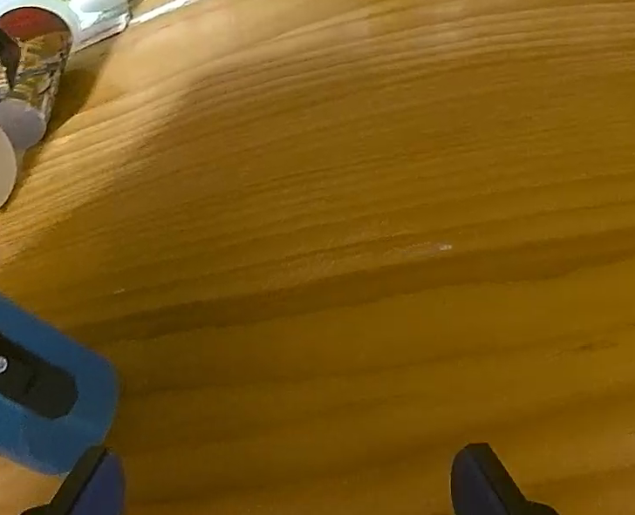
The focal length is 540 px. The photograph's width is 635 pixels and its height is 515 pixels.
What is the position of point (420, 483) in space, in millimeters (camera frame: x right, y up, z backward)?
(35, -74, -164)

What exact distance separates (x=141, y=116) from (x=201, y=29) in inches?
3.52

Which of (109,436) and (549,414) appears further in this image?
(109,436)

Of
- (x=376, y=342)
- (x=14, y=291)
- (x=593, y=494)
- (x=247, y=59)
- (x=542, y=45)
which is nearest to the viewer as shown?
(x=593, y=494)

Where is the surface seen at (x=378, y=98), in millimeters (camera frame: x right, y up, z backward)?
(31, 81, -264)

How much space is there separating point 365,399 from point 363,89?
0.162 meters

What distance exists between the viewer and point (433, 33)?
28.0 cm

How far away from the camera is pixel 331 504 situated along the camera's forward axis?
170 mm

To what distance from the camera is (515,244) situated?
0.199 metres

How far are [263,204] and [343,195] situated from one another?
0.038 m

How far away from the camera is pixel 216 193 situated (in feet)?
0.864

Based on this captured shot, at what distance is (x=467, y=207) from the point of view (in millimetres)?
215

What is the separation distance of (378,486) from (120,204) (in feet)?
0.674

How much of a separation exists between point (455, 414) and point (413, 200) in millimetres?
92

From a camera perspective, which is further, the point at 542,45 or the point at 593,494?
the point at 542,45

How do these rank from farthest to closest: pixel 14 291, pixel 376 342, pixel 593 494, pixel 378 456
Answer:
pixel 14 291
pixel 376 342
pixel 378 456
pixel 593 494

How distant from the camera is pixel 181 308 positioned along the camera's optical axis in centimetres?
23.3

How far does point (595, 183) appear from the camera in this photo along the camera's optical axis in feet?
0.663

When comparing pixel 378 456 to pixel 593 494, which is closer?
pixel 593 494

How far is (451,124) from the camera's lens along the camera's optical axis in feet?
0.791

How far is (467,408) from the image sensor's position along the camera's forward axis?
0.567ft

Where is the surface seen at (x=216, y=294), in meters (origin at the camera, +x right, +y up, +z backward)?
(-0.044, -0.016, -0.230)

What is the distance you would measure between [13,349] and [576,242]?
8.11 inches
